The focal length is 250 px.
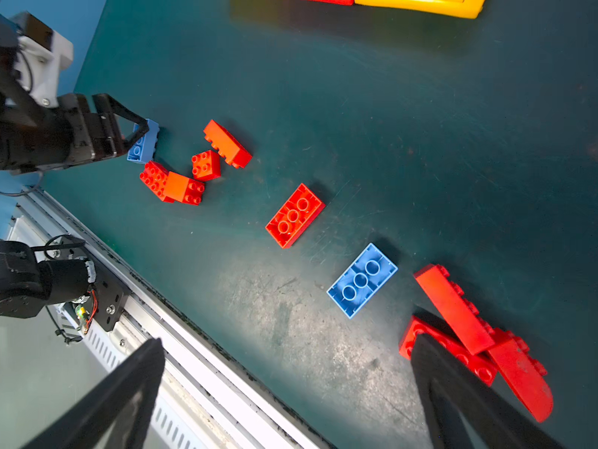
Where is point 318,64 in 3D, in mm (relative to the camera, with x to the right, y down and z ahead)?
(23, -187, 307)

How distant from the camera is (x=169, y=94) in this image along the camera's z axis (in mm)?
383

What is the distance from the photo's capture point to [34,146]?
217mm

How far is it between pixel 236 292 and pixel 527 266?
0.29 m

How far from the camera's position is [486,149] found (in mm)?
248

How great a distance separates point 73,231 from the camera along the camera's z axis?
1.380ft

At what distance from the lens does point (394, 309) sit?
0.26 m

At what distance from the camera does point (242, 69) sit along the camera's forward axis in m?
0.34

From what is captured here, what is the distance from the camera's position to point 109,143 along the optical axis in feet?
0.87

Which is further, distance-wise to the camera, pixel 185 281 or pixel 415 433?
pixel 185 281

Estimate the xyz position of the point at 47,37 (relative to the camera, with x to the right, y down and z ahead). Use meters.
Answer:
(-0.261, -0.180, 0.227)

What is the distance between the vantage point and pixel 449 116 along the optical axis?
0.26 meters

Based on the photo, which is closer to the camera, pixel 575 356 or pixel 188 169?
pixel 575 356

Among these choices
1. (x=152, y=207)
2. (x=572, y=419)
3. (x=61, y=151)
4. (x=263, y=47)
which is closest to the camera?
(x=572, y=419)

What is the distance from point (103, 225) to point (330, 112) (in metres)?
0.41

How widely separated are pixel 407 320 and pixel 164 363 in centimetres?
22.7

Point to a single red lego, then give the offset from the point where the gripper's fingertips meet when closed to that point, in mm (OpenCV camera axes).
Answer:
(294, 215), offset (3, -55, 193)

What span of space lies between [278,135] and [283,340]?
0.23m
